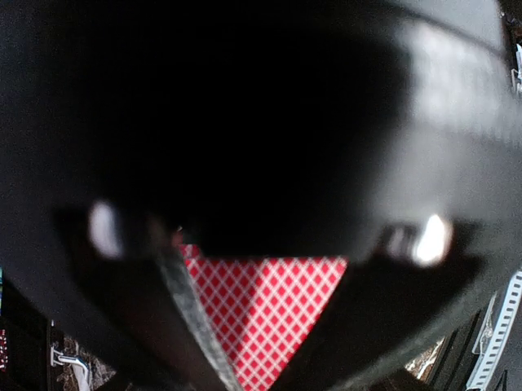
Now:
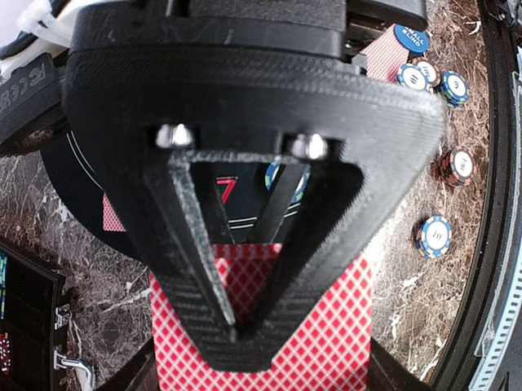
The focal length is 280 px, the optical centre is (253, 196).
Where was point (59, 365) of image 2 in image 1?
[56, 362]
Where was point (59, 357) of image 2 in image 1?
[55, 353]
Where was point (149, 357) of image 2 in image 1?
on the gripper
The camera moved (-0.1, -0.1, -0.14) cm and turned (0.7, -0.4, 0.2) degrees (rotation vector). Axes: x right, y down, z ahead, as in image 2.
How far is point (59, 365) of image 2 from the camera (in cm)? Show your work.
Same point in image 1: (56, 362)
Lens distortion: too large to triangulate
Estimated depth ≈ 21.8 cm
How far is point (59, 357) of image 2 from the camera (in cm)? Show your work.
Same point in image 1: (55, 353)
Lens distortion: too large to triangulate
Estimated depth ≈ 22.0 cm
